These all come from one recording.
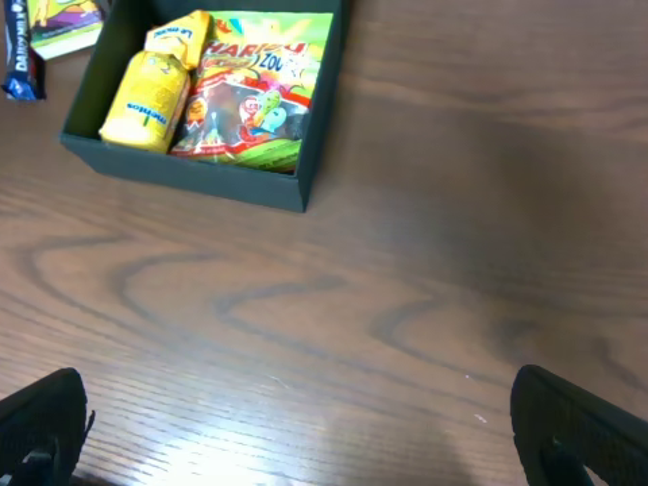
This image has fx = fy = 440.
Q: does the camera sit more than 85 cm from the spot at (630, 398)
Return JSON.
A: {"answer": false}
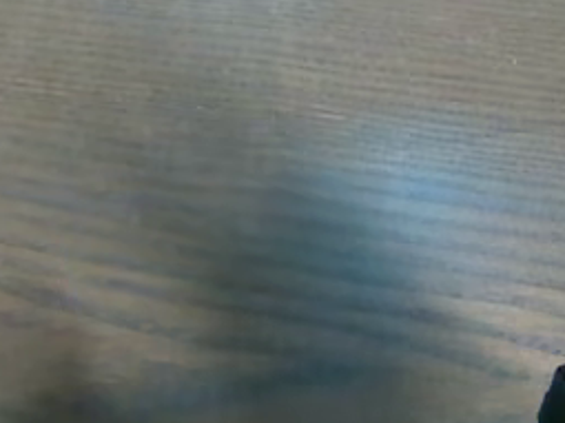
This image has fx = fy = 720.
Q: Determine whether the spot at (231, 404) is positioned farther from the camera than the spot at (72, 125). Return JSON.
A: {"answer": false}
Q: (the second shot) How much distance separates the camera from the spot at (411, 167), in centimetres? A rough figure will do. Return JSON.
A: {"answer_cm": 23}
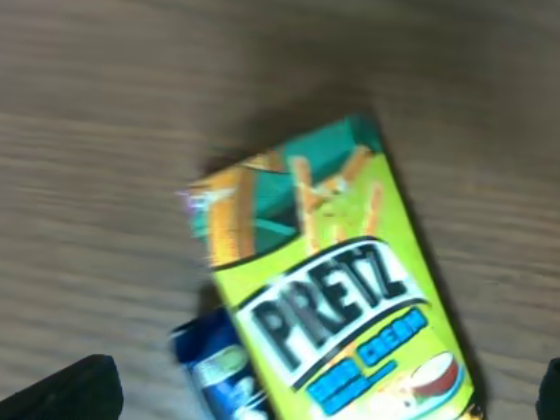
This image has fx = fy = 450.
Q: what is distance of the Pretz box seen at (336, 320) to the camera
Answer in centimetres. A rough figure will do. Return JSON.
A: {"answer_cm": 17}
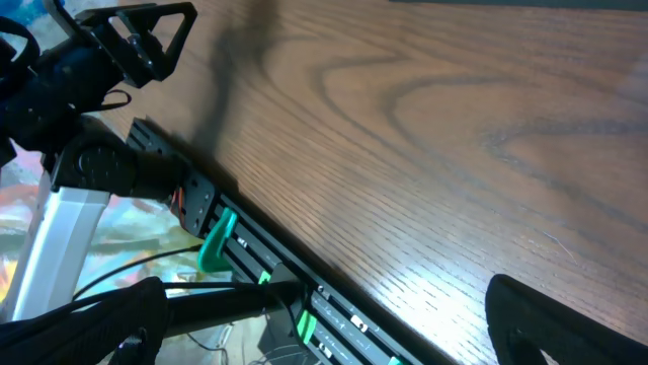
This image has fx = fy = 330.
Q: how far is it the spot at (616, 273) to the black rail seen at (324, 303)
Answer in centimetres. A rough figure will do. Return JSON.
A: {"answer_cm": 20}
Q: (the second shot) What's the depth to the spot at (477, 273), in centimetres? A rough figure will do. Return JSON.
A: {"answer_cm": 21}
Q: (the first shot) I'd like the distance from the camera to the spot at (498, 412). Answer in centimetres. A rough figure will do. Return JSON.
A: {"answer_cm": 35}
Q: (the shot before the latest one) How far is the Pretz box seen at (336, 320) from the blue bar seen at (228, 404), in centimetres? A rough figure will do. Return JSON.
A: {"answer_cm": 6}
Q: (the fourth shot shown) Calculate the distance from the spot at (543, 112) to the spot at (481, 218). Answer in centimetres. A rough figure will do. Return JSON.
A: {"answer_cm": 8}
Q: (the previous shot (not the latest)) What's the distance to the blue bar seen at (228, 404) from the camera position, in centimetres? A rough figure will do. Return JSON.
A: {"answer_cm": 18}
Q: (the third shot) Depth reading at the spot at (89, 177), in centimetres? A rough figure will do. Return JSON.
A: {"answer_cm": 21}
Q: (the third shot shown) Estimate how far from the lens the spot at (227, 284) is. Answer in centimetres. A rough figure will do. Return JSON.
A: {"answer_cm": 17}
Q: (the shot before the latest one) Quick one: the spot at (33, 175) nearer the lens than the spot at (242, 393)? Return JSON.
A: {"answer": false}
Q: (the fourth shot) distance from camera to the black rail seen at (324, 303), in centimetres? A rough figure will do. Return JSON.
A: {"answer_cm": 28}
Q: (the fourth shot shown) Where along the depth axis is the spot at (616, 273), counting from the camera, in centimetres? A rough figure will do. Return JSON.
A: {"answer_cm": 19}
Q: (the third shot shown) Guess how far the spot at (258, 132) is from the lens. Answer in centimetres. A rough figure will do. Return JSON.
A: {"answer_cm": 20}
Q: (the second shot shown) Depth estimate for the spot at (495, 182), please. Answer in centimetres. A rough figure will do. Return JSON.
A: {"answer_cm": 23}
